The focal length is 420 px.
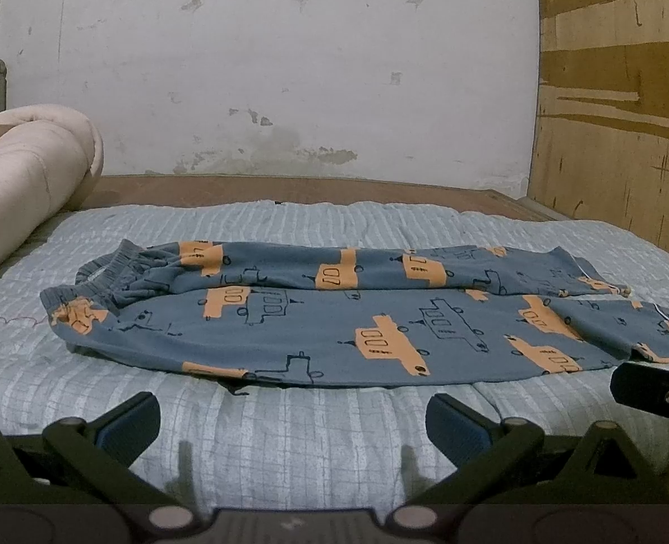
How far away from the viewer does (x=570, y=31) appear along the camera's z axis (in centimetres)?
117.1

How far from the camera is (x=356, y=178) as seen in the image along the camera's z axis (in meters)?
1.568

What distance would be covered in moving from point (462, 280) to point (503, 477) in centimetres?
36.0

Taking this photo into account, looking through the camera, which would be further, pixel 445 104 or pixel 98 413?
pixel 445 104

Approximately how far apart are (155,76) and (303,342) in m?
1.510

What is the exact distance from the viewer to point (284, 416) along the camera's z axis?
20.7 centimetres

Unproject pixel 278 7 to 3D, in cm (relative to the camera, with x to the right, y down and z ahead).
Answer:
(-18.5, -99.9, 132.8)

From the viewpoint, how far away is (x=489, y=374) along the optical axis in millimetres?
263

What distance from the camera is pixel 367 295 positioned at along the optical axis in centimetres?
39.1

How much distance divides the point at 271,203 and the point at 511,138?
123.0 cm

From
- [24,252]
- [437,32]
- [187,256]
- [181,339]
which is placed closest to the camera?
[181,339]

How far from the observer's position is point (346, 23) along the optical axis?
53.98 inches

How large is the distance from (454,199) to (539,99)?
0.680 m

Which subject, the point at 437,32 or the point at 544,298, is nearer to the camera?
the point at 544,298

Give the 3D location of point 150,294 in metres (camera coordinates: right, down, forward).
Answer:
(-0.167, 0.019, 0.353)

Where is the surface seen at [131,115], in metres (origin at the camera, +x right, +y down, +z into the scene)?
(-0.783, -0.633, 1.420)

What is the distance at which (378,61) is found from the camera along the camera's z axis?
1.430 m

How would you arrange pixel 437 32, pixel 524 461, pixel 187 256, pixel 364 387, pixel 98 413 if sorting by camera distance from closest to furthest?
1. pixel 524 461
2. pixel 98 413
3. pixel 364 387
4. pixel 187 256
5. pixel 437 32

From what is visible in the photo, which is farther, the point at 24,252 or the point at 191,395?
the point at 24,252

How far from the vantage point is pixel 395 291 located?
0.401m

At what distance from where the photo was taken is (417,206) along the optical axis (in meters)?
0.752

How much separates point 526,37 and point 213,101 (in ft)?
4.269

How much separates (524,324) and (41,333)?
17.02 inches
